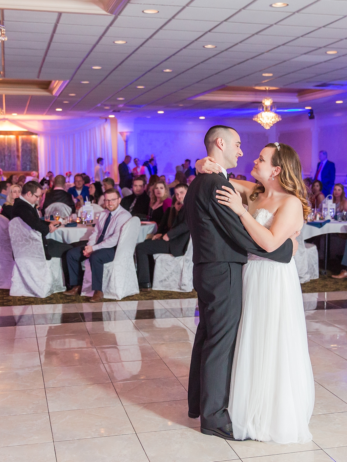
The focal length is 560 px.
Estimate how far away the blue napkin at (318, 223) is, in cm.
696.1
